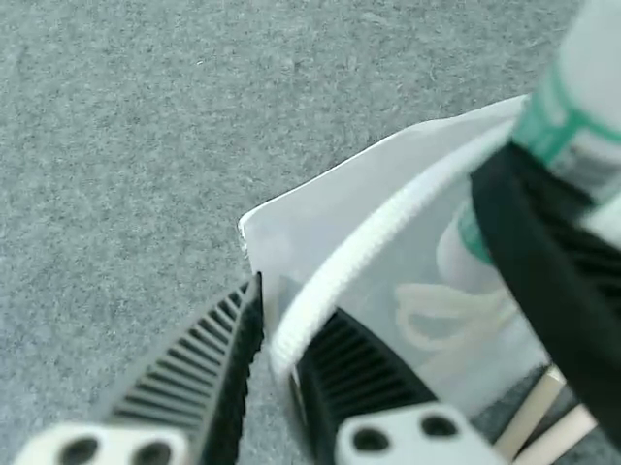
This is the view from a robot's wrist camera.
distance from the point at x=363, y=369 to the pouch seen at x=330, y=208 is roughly 194 millimetres
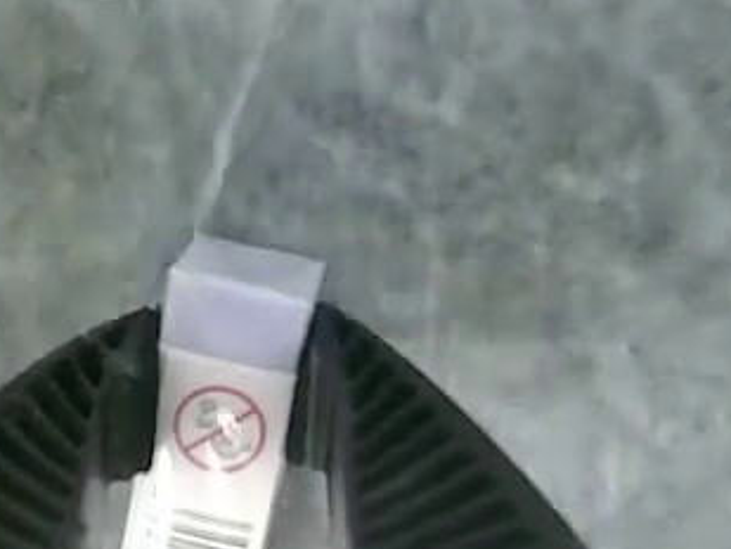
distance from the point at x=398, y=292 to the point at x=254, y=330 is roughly 19 millimetres
